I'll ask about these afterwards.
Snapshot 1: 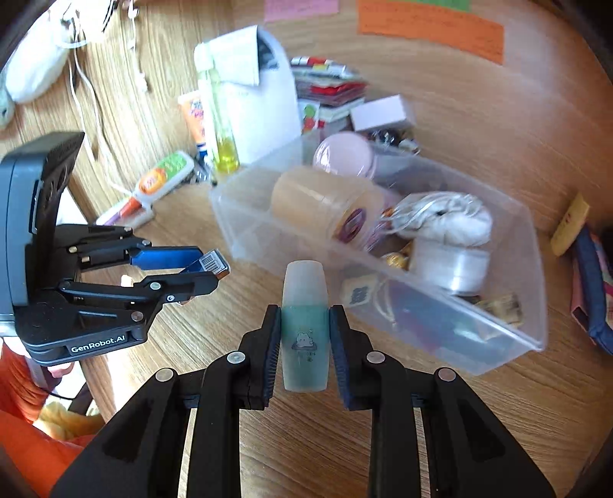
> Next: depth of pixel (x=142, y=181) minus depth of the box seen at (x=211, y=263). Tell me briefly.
Depth-wise, pixel (x=142, y=181) exceeds the box seen at (x=211, y=263) by 137 mm.
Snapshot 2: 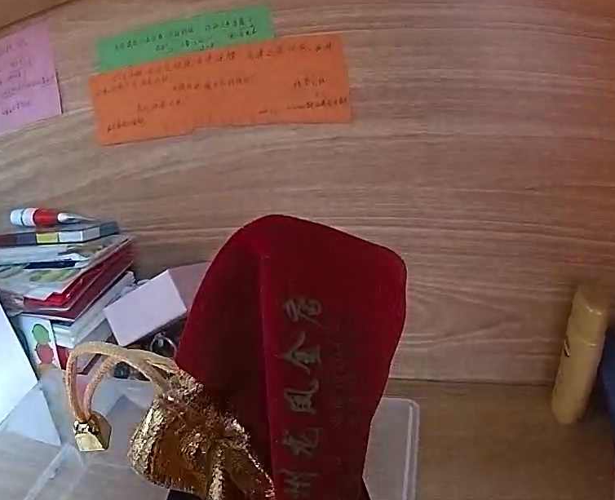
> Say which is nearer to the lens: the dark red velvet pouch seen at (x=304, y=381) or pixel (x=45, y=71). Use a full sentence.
Of the dark red velvet pouch seen at (x=304, y=381) and pixel (x=45, y=71), nearest the camera position is the dark red velvet pouch seen at (x=304, y=381).
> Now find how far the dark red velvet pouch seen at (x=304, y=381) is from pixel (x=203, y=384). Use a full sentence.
A string stretched from pixel (x=203, y=384) to the dark red velvet pouch seen at (x=304, y=381) would measure 24 mm.
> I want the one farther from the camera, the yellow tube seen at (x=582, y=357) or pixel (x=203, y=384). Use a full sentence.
Comparing the yellow tube seen at (x=582, y=357) with pixel (x=203, y=384), the object at greater depth is the yellow tube seen at (x=582, y=357).
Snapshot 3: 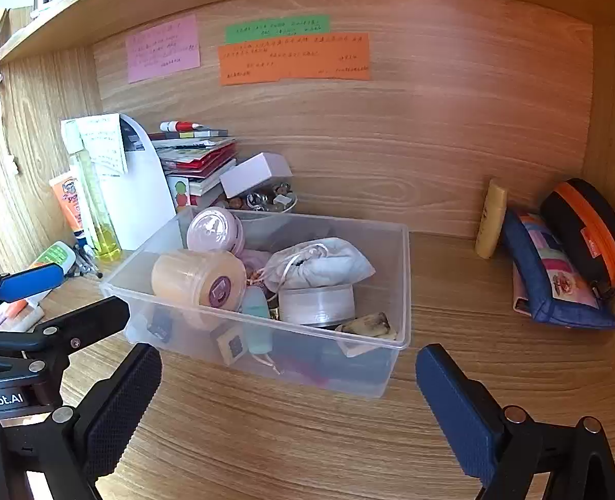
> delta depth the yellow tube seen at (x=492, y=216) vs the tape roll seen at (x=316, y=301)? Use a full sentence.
Depth-wise, the yellow tube seen at (x=492, y=216) exceeds the tape roll seen at (x=316, y=301) by 96 mm.
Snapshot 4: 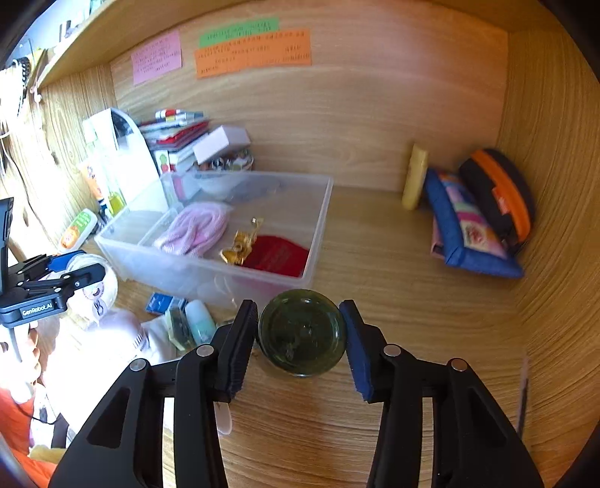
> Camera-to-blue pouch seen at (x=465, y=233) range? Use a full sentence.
The scene depth at the blue pouch seen at (x=465, y=233) is 205 mm.
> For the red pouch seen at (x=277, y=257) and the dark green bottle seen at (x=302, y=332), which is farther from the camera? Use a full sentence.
Of the red pouch seen at (x=277, y=257) and the dark green bottle seen at (x=302, y=332), the one farther from the camera is the red pouch.
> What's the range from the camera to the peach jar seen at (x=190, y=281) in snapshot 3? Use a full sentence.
The camera sees the peach jar seen at (x=190, y=281) in snapshot 3 at a depth of 234 mm.
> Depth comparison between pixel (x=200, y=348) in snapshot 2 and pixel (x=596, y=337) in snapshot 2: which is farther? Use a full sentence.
Looking at pixel (x=200, y=348) in snapshot 2 and pixel (x=596, y=337) in snapshot 2, the one further back is pixel (x=596, y=337) in snapshot 2.
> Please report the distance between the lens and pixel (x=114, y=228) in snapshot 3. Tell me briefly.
Pixel (x=114, y=228) in snapshot 3 is at a depth of 422 mm.
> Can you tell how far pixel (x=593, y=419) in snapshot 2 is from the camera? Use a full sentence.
The range from the camera to pixel (x=593, y=419) in snapshot 2 is 335 mm.
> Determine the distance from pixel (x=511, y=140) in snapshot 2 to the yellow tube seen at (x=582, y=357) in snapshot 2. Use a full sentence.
A string stretched from pixel (x=511, y=140) in snapshot 2 to the yellow tube seen at (x=582, y=357) in snapshot 2 would measure 155 mm.
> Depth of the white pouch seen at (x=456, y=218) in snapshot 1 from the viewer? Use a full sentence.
The white pouch seen at (x=456, y=218) in snapshot 1 has a depth from the camera of 154 mm.
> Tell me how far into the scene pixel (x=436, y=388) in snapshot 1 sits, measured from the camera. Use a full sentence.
In camera coordinates, pixel (x=436, y=388) in snapshot 1 has a depth of 61 mm.
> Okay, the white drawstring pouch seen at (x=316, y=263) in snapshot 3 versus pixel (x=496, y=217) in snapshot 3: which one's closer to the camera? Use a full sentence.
Checking the white drawstring pouch seen at (x=316, y=263) in snapshot 3 against pixel (x=496, y=217) in snapshot 3, the one with less depth is the white drawstring pouch seen at (x=316, y=263) in snapshot 3.
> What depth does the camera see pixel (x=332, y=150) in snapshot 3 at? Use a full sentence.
Seen from the camera, pixel (x=332, y=150) in snapshot 3 lies at a depth of 416 mm.
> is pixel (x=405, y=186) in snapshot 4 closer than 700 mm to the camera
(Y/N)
Y
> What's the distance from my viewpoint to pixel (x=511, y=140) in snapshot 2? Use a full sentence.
Relative to the camera, pixel (x=511, y=140) in snapshot 2 sits at a depth of 326 mm.
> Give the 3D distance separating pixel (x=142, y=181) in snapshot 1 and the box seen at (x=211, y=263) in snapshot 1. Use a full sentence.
The direct distance between pixel (x=142, y=181) in snapshot 1 and the box seen at (x=211, y=263) in snapshot 1 works out to 265 mm.
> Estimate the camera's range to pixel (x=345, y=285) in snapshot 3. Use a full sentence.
Looking through the camera, pixel (x=345, y=285) in snapshot 3 is about 287 mm away.
